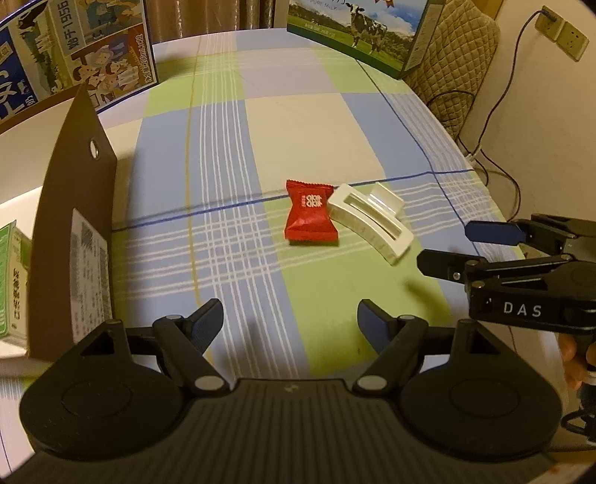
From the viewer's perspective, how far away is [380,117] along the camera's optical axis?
35.1cm

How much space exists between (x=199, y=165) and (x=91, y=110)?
132mm

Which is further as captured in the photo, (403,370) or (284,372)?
(284,372)

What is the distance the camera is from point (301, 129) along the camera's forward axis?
0.318 meters

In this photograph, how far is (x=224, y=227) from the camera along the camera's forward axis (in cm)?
24.6

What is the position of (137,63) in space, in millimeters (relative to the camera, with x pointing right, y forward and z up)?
(-216, 285, 241)

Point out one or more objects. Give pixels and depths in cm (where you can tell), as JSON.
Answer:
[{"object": "green carton", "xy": [13, 283]}, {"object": "brown box", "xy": [76, 207], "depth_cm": 16.0}, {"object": "checked tablecloth", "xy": [223, 156], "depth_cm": 28.4}]

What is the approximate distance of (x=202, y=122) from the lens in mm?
307

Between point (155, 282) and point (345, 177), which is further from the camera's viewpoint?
point (345, 177)

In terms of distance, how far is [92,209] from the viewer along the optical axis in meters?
0.187

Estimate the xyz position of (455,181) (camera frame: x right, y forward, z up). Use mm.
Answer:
(210, 313, 71)

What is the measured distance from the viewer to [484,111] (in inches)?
25.52

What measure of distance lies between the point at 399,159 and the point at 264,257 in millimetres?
208

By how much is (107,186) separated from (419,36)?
0.502 m

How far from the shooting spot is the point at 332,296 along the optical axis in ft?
0.743

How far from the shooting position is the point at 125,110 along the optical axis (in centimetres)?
30.9

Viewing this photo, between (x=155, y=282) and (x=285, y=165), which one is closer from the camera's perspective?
(x=155, y=282)

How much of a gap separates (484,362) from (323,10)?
0.556 meters
